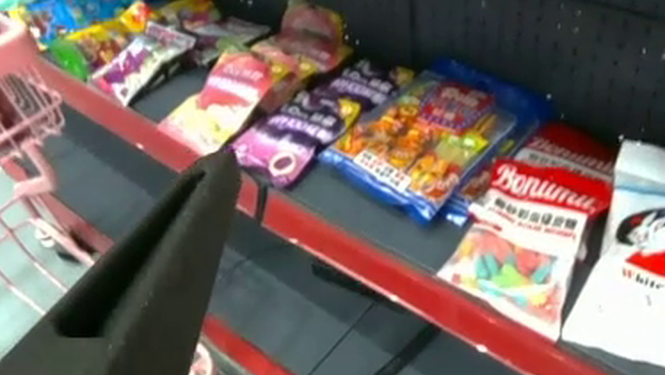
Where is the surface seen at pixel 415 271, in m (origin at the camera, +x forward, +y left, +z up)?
(0.588, -0.085, -0.085)

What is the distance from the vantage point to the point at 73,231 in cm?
137.1

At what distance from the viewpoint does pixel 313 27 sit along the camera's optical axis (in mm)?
934

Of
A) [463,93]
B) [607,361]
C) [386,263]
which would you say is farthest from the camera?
[463,93]

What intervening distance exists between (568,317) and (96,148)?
1.220 m

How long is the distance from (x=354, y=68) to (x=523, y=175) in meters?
0.333

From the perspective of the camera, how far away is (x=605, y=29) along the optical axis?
611 millimetres

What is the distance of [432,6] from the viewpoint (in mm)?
760

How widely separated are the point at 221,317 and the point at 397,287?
0.576 metres

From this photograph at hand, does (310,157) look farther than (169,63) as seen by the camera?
No

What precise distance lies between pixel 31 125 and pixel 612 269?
1.889ft

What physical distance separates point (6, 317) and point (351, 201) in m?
0.995

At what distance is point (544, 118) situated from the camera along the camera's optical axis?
712 mm

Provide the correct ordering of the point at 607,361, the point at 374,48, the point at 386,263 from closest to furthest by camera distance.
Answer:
the point at 607,361 → the point at 386,263 → the point at 374,48

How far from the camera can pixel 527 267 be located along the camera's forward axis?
1.766ft

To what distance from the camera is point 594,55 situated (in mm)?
639

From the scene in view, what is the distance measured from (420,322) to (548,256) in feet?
1.676

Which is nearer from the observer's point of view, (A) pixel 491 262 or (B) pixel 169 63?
(A) pixel 491 262

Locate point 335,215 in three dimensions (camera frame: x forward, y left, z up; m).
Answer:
(0.653, -0.006, -0.032)

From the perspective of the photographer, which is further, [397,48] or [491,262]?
[397,48]

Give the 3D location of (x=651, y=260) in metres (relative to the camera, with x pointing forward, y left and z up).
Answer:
(0.506, -0.295, -0.068)

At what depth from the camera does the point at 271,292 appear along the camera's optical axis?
43.81 inches

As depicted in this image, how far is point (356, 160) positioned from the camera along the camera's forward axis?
66.7 centimetres
